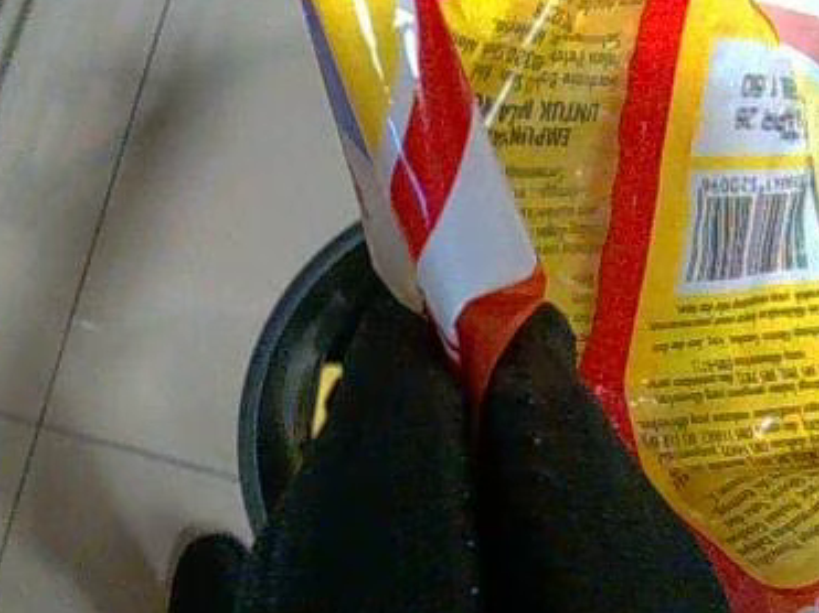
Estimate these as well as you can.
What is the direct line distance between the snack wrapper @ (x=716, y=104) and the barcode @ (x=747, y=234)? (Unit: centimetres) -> 1.9cm
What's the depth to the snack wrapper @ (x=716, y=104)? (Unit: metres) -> 0.125m
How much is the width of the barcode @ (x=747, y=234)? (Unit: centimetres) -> 1.2cm
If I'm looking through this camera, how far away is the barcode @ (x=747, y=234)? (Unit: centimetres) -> 12.9cm
